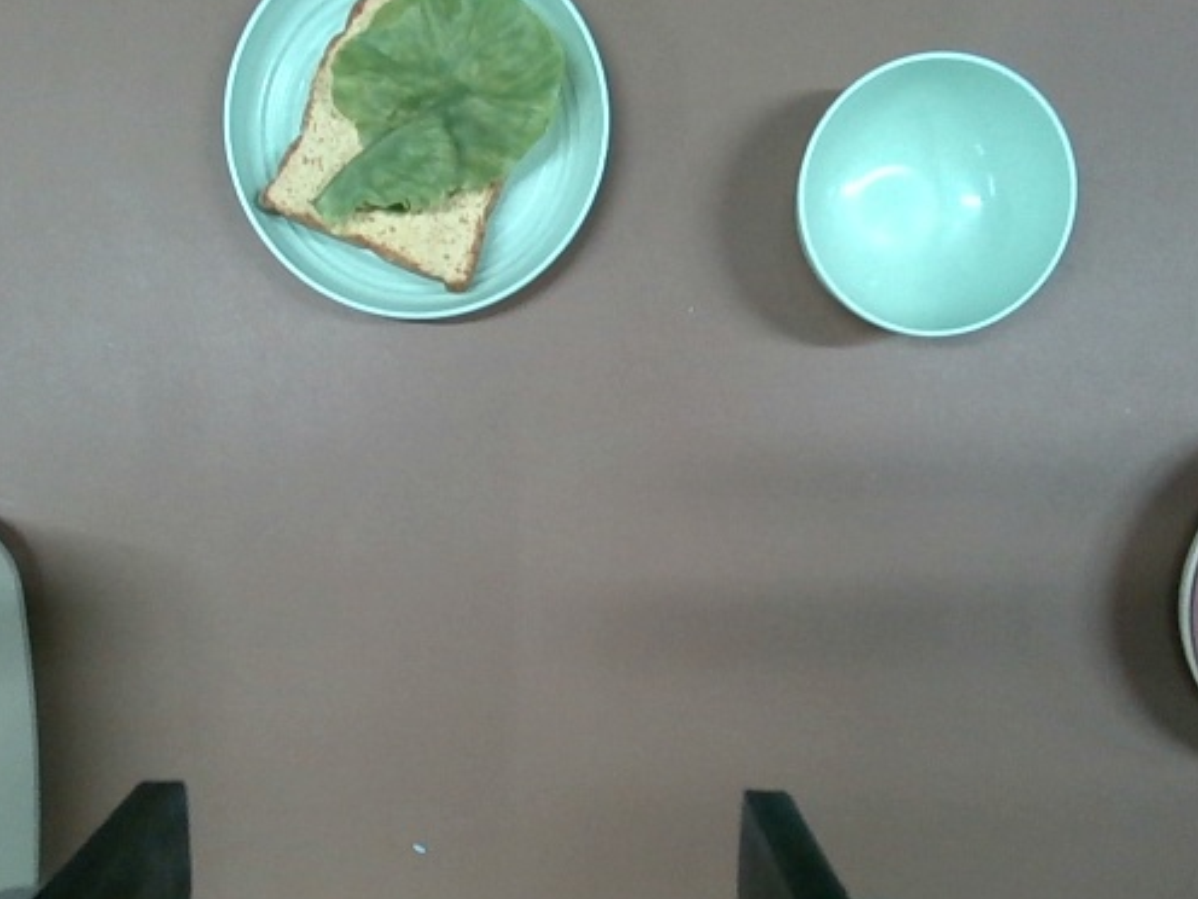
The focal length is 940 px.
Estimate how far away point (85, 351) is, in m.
0.516
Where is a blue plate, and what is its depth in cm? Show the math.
Location: (547, 199)
Opposite edges: (225, 119), (609, 119)
Span in the image = 609 - 225 = 384 px
Physical span ≈ 19.9 cm
Depth = focal length · physical span / span in the image = 940 · 19.9 / 384 = 48.7 cm
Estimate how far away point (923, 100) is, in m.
0.469
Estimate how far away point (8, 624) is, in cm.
49.4
